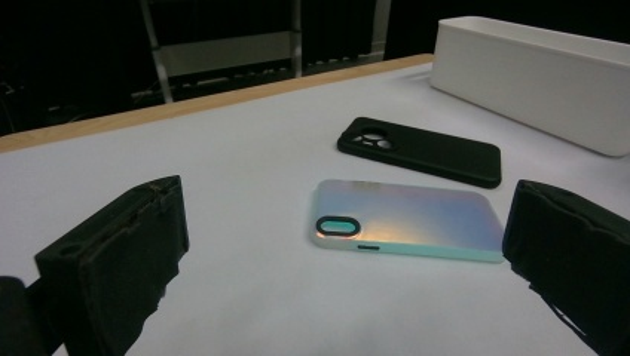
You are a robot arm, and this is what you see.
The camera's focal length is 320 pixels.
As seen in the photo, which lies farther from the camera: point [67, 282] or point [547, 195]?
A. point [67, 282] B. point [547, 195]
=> B
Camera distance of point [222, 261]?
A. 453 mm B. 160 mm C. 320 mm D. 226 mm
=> D
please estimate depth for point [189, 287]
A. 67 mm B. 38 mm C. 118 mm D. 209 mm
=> D
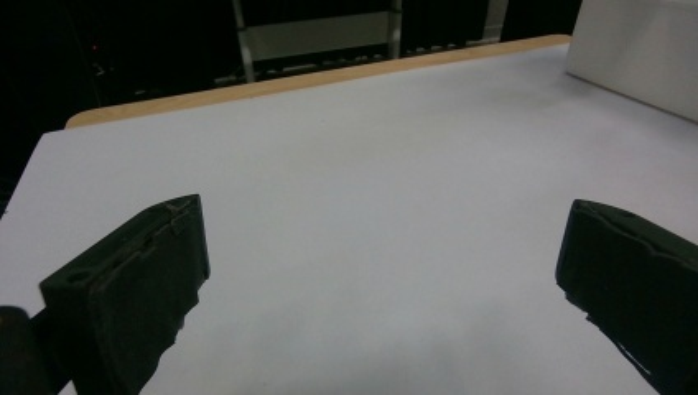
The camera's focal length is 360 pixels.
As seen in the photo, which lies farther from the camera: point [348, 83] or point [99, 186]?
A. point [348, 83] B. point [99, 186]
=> A
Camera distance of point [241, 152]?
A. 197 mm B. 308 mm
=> B
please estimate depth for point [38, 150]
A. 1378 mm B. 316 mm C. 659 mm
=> B
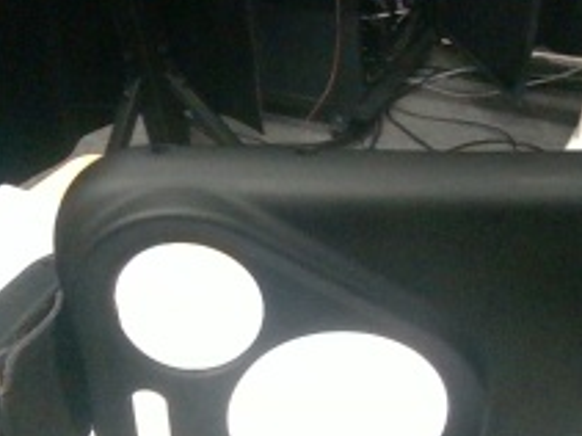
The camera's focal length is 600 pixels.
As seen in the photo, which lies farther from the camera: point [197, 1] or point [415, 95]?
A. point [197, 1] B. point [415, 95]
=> B
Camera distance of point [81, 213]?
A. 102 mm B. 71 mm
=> B
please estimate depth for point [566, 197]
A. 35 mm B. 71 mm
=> B
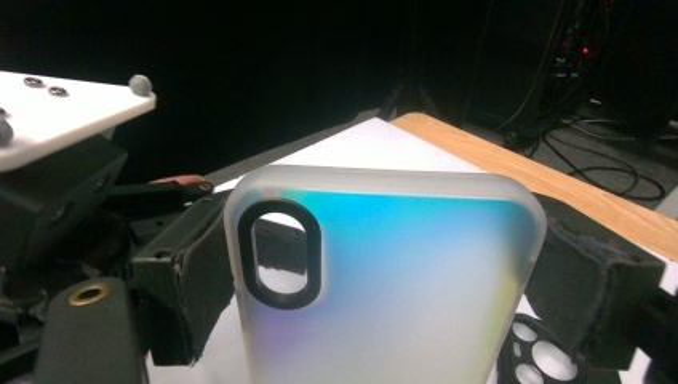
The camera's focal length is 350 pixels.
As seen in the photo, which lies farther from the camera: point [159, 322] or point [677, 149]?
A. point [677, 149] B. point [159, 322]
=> A
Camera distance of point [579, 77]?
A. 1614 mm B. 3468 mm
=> A
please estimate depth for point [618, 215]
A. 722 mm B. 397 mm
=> B
